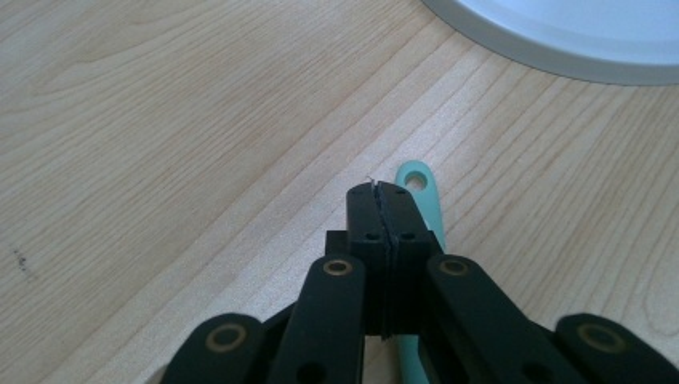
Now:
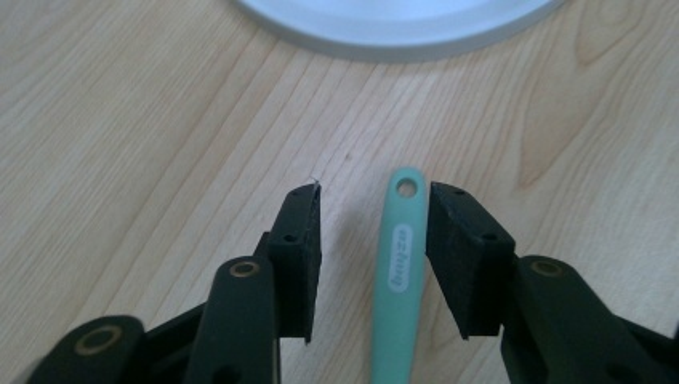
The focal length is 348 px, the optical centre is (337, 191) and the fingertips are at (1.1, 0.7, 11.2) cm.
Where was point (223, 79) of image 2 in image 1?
[390, 54]
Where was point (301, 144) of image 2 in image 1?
[468, 136]
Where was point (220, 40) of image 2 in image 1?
[393, 19]
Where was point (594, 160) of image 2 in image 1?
out of view
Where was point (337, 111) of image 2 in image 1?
[510, 111]
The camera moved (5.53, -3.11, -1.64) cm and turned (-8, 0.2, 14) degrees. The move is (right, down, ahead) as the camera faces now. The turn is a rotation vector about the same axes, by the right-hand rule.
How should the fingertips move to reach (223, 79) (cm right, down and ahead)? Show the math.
Same point in image 1: (390, 54)
Lens distortion: small
Corrected for the turn = (390, 54) rotated by (8, -0.2, -14) degrees = (349, -15)
Parallax in x = 349 - 223 = 126 px
Pixels from centre = 349 - 337 = 12 px
Depth = (focal length · move right - pixels from centre · move ahead) / parallax = (348 · 5.53 - 12 · (-1.64)) / 126 = (1924.44 - (-19.68)) / 126 = 1944.12 / 126 = 15.4 cm
Right of the camera = (x - centre x) · depth / focal length = (223 - 337) · 15.4 / 348 = -5.0 cm
Down from the camera = (y - centre y) · depth / focal length = (79 - 191) · 15.4 / 348 = -5.0 cm
From the fingertips = (right, down, depth) - fingertips = (-5.0, -5.0, 15.4) - (1.1, 0.7, 11.2) = (-6.1, -5.7, 4.2) cm
If I closed now, would that point be between the fingertips? no
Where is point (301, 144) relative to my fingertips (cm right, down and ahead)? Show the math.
Same point in image 1: (468, 136)
Lens distortion: small
Corrected for the turn = (468, 136) rotated by (8, -0.2, -14) degrees = (448, 54)
Parallax in x = 448 - 301 = 147 px
Pixels from centre = 448 - 337 = 111 px
Depth = (focal length · move right - pixels from centre · move ahead) / parallax = (348 · 5.53 - 111 · (-1.64)) / 147 = (1924.44 - (-182.04)) / 147 = 2106.48 / 147 = 14.3 cm
Right of the camera = (x - centre x) · depth / focal length = (301 - 337) · 14.3 / 348 = -1.5 cm
Down from the camera = (y - centre y) · depth / focal length = (144 - 191) · 14.3 / 348 = -1.9 cm
From the fingertips = (right, down, depth) - fingertips = (-1.5, -1.9, 14.3) - (1.1, 0.7, 11.2) = (-2.6, -2.6, 3.1) cm
If I closed now, would that point be between the fingertips? no
